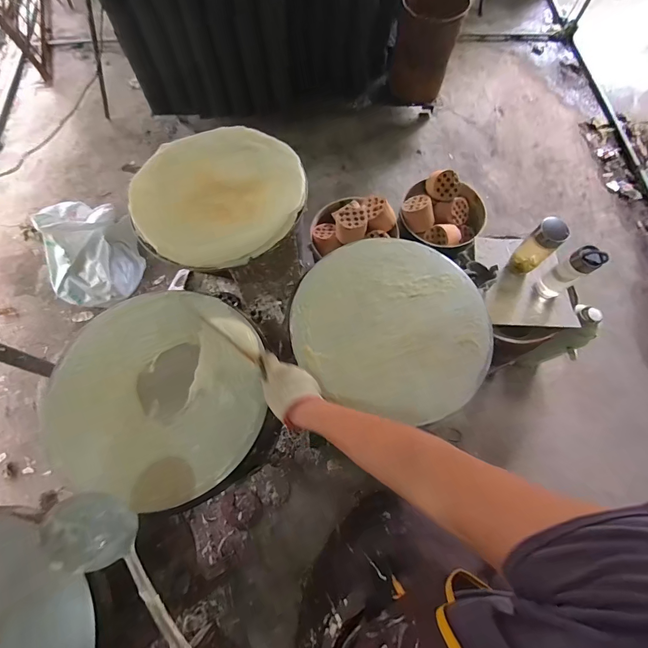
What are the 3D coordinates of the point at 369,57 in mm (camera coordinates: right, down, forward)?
(224, -1298, 1752)

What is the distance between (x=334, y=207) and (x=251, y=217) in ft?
1.93

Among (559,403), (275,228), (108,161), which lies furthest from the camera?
(108,161)

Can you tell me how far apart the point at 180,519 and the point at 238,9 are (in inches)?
75.96

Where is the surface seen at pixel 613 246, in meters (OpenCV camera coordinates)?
(1.563, -0.415, 1.915)

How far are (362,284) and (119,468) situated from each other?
1.742 feet

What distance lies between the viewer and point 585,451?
1.48m

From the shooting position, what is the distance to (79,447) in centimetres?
55.8

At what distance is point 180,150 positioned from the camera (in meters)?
0.84

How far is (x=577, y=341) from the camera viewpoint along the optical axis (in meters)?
1.27

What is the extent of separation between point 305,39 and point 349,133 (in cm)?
48.6

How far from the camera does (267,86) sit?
170.1 cm

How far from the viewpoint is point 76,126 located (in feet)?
6.80

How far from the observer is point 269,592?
124.6 centimetres

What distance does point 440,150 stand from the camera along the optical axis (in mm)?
2014

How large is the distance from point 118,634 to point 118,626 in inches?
0.46

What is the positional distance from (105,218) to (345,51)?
141.1cm

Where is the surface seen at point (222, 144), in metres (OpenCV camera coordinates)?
(-0.234, -0.413, 0.827)

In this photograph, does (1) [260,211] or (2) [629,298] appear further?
(2) [629,298]

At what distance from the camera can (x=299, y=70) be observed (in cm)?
170.3

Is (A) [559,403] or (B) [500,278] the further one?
(A) [559,403]

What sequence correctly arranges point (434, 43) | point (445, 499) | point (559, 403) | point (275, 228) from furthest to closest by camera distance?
point (434, 43), point (559, 403), point (275, 228), point (445, 499)

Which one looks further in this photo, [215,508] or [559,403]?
[559,403]
